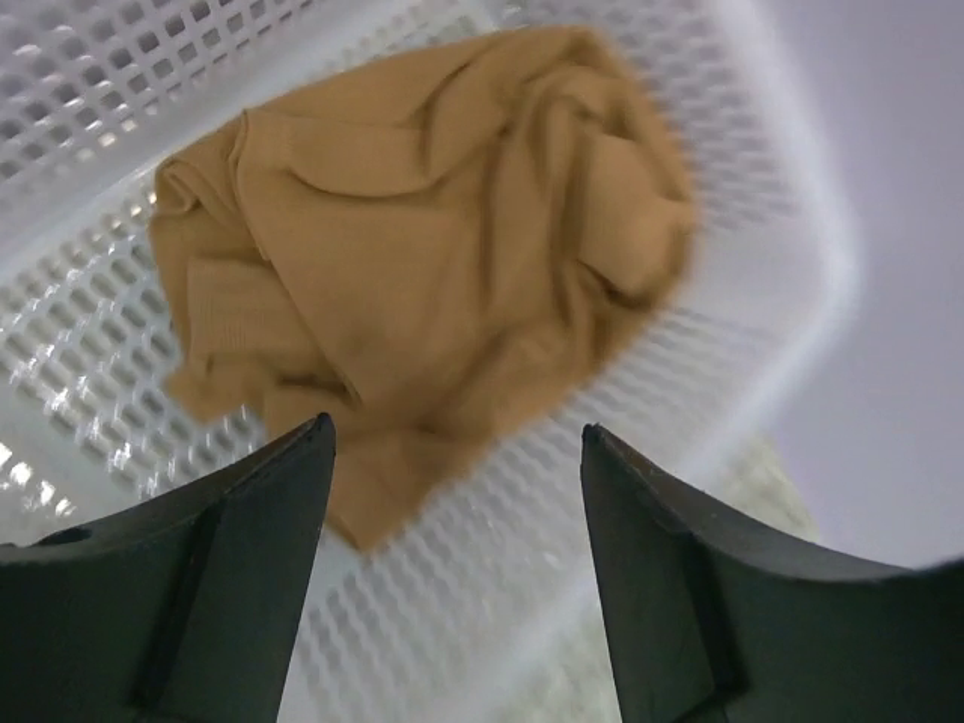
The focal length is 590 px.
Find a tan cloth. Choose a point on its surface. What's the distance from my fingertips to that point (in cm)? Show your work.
Where the fingertips would meet: pixel (456, 435), depth ≈ 14.9 cm
Tan cloth: pixel (419, 241), depth ≈ 25.0 cm
Ahead = object depth - fingertip depth = 25.0 - 14.9 = 10.1 cm
Right of the fingertips ≈ -2.0 cm
Down from the fingertips ≈ -7.0 cm
Total distance = sqrt(ahead^2 + right^2 + down^2) = sqrt(10.1^2 + (-2.0)^2 + (-7.0)^2) = 12.5 cm
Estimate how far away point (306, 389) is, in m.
0.243
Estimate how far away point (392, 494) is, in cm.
26.0
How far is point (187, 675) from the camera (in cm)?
7.8
